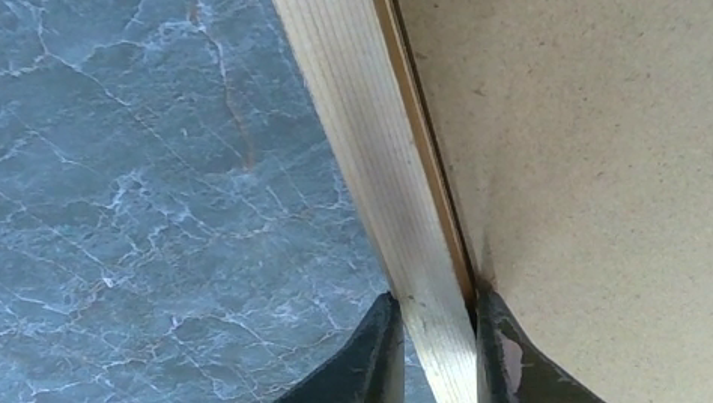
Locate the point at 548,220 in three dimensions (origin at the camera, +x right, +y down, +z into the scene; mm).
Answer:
(42, 4, 138)

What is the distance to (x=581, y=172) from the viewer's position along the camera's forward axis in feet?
0.419

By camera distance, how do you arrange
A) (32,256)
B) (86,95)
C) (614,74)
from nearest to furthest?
(614,74), (86,95), (32,256)

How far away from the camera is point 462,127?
0.128 metres

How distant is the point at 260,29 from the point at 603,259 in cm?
8.7

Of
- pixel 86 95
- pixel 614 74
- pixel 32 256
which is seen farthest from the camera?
pixel 32 256

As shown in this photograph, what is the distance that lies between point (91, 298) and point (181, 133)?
6.7 centimetres

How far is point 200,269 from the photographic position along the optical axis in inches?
6.70

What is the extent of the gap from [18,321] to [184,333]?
0.155 feet

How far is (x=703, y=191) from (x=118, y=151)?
124 mm

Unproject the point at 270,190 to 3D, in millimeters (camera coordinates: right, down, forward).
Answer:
(-19, -2, 149)

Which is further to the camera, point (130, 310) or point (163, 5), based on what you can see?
point (130, 310)

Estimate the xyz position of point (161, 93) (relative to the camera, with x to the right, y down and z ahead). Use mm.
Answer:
(-38, -21, 137)

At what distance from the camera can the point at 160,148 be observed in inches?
5.75

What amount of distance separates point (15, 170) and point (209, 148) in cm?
4.7

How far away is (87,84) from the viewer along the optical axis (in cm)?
13.8

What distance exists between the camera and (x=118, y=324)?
19.0 centimetres

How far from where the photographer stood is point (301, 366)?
0.627ft

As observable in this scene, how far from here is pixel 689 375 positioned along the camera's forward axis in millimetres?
160

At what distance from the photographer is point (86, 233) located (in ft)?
0.549

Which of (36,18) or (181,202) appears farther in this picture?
(181,202)

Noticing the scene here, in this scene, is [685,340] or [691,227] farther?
[685,340]

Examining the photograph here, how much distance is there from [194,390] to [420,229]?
0.343 ft
